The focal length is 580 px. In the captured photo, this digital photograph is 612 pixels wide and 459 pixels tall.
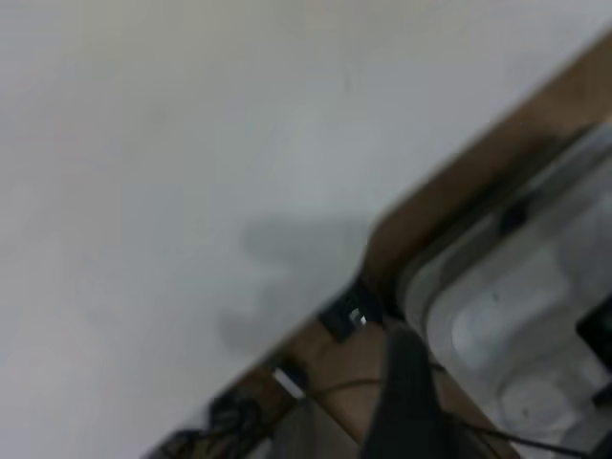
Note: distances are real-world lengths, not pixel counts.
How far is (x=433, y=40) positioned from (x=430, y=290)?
2.689ft

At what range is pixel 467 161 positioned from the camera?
1275 millimetres

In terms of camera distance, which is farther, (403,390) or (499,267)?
(499,267)

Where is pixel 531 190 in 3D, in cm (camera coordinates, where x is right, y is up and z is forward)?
(43.3, 9.1, 116.9)

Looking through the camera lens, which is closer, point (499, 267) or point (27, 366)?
point (27, 366)

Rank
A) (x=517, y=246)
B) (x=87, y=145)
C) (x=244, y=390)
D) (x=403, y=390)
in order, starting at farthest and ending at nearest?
(x=244, y=390), (x=517, y=246), (x=87, y=145), (x=403, y=390)

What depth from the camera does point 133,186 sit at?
413 millimetres

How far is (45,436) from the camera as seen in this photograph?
42.3cm

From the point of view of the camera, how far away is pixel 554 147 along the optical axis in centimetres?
127.2

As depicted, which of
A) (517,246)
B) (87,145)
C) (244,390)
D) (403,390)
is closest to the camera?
(403,390)

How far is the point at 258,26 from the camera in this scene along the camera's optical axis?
410 mm

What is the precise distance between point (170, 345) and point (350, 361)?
0.888 m

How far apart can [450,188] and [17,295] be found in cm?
101.2

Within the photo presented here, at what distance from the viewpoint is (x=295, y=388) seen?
1.262 m

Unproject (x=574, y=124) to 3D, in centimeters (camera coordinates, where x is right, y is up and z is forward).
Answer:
(56.4, 24.1, 127.5)

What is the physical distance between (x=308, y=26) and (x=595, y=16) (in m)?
0.203

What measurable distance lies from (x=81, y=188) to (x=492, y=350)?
918mm

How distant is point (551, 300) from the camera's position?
1126 mm

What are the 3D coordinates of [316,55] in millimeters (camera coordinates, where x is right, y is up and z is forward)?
(3, 127, 412)

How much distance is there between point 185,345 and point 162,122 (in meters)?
0.159

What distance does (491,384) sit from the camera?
1137 millimetres

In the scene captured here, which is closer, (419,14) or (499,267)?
(419,14)

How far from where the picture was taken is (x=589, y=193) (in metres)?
1.091
